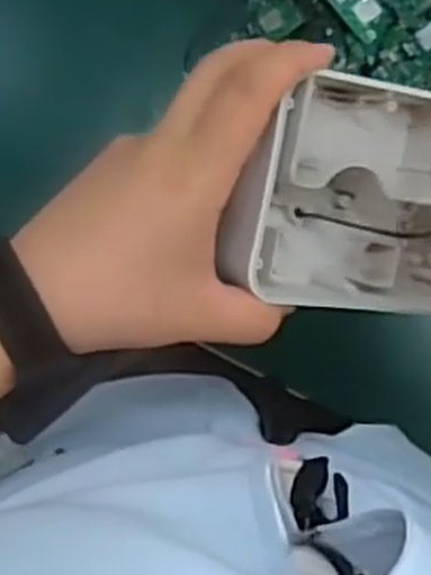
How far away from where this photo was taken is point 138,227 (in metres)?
0.345

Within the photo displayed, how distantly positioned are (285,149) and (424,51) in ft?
0.810

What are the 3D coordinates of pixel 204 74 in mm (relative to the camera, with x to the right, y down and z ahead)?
(-5, -88, 361)

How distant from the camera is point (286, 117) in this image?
0.357 meters

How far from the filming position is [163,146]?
1.123 ft

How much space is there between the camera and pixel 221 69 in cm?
36.0

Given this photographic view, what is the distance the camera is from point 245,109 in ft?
1.106

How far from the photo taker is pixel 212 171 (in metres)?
0.344

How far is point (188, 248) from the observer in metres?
0.352

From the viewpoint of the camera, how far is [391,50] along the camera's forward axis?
585 millimetres

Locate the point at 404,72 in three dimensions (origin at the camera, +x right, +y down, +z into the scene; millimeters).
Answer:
(119, -138, 576)

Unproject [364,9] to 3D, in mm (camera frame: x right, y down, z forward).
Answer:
(96, -184, 592)

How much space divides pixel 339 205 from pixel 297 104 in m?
0.074

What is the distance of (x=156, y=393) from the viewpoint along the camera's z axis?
449 mm

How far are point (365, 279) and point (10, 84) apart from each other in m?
0.354
